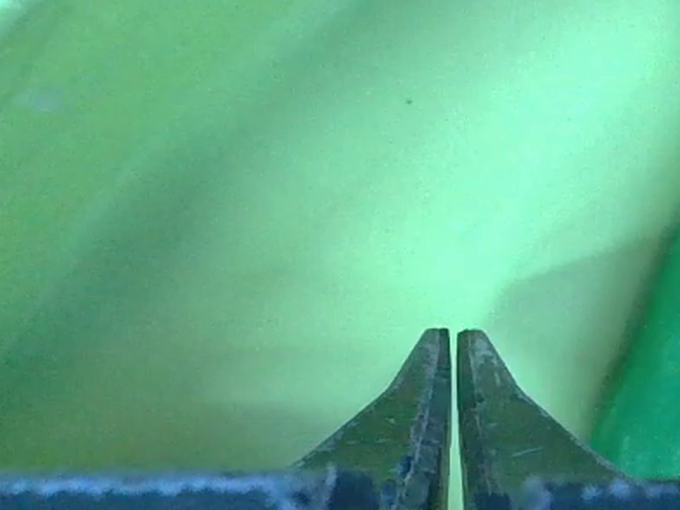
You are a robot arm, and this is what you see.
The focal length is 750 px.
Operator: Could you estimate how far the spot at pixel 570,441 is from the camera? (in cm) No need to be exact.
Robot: 8 centimetres
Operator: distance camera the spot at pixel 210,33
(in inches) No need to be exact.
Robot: 5 inches
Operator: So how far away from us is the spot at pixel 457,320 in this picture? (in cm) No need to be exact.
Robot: 16 centimetres
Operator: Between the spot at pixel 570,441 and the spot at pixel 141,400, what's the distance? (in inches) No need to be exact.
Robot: 4 inches
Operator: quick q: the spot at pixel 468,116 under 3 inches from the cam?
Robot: No
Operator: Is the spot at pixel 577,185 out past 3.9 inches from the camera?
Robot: Yes
